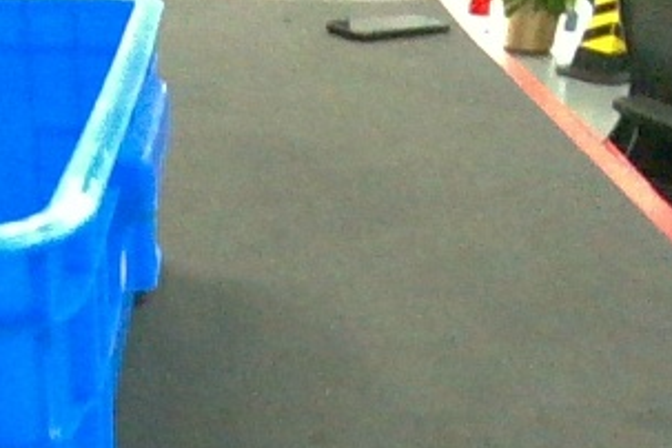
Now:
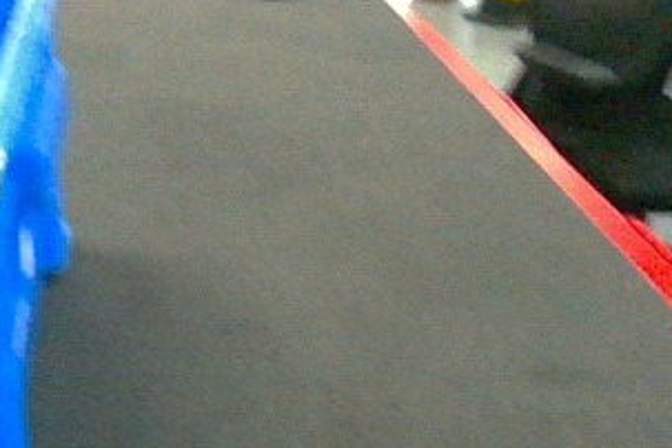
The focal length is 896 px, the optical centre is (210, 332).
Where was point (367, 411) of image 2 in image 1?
[457, 445]
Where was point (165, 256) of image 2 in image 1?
[254, 283]
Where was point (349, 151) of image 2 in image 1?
[443, 191]
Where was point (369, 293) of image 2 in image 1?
[461, 329]
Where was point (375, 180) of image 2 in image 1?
[470, 220]
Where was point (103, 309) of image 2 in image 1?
[191, 331]
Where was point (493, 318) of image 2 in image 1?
[592, 360]
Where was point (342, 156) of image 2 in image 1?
[436, 195]
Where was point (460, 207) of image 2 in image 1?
[557, 249]
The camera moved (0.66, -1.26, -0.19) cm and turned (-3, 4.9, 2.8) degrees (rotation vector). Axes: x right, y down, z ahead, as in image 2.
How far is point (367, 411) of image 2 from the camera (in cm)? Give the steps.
Match in image 1: (457, 445)
Lens distortion: small
With the camera's turn undone = (457, 445) rotated by (3, -4.9, -2.8) degrees = (379, 386)
Parallax in y = 386 - 411 = -25 px
Pixels from centre = 386 - 332 = 54 px
Depth = (focal length × move down - pixels from centre × move ahead) / parallax = (896 × (-1.26) - 54 × (-0.19)) / (-25) = (-1128.96 - (-10.26)) / (-25) = -1118.7 / (-25) = 44.7 cm
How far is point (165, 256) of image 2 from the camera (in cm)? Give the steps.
Match in image 1: (254, 283)
Lens distortion: small
With the camera's turn undone = (254, 283) rotated by (3, -4.9, -2.8) degrees = (174, 236)
Parallax in y = 236 - 256 = -20 px
Pixels from centre = 236 - 332 = -96 px
Depth = (focal length × move down - pixels from centre × move ahead) / parallax = (896 × (-1.26) - (-96) × (-0.19)) / (-20) = (-1128.96 - 18.24) / (-20) = -1147.2 / (-20) = 57.4 cm
